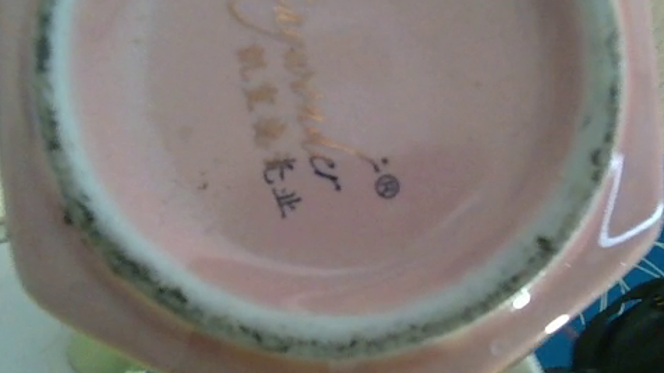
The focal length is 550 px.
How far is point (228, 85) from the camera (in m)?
0.07
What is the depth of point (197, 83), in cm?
6.6
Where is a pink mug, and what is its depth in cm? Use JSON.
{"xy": [330, 147], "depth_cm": 6.7}
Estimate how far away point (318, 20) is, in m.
0.07
